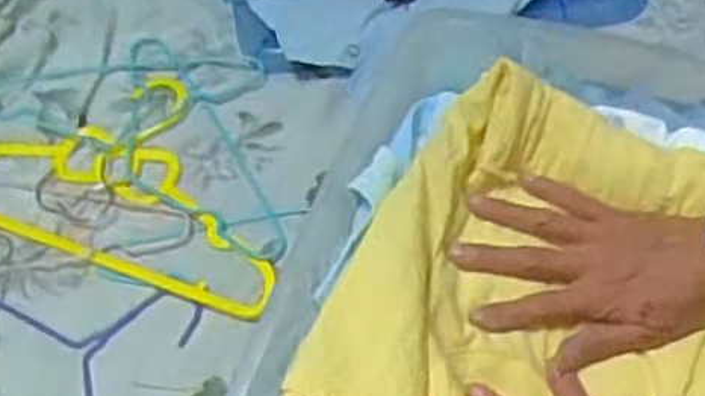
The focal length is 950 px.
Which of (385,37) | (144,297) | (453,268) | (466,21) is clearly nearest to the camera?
(453,268)

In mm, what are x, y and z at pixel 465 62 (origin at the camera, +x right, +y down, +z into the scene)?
(82, -98, 685)

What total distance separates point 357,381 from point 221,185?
386mm

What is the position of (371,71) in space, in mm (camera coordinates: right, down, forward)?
(18, -119, 899)

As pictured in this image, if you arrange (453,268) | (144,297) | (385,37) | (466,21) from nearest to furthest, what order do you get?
(453,268), (466,21), (144,297), (385,37)

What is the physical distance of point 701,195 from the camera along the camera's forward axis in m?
0.612

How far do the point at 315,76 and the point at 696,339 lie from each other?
1.560 feet

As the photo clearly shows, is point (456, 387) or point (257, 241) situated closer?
point (456, 387)

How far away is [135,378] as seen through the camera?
2.612 feet

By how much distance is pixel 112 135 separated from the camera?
3.033 feet

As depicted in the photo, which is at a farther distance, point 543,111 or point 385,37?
point 385,37

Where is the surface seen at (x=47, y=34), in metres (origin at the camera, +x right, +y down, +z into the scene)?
(-0.305, -0.165, 0.971)

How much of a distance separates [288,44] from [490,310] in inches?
17.07

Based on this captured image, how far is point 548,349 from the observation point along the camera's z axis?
1.953ft

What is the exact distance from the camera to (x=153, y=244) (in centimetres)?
85.9

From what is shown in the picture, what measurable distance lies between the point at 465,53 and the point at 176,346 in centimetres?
34.5

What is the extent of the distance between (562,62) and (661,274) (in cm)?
18.5

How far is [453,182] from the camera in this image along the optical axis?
61.4 centimetres

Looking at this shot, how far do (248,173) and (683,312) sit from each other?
44.3 cm

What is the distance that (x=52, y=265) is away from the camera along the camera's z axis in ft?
2.794

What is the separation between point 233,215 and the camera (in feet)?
2.836

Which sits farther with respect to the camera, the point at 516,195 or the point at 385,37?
the point at 385,37

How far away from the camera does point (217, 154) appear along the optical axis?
2.945ft
